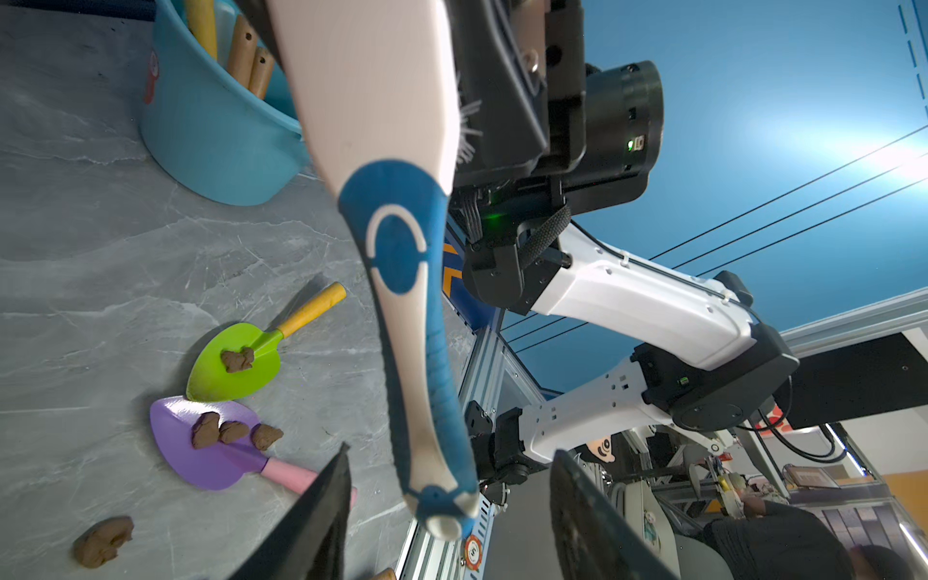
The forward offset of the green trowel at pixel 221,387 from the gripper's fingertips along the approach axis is 19.2 cm.
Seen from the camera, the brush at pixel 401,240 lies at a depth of 7.1 cm.
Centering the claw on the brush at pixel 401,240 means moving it 1.1 cm left and 6.4 cm up.
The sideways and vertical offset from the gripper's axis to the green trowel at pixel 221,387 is 23.8 cm left and 15.1 cm down.
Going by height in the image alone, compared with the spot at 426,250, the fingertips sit lower.
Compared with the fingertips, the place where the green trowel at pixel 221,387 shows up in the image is higher.
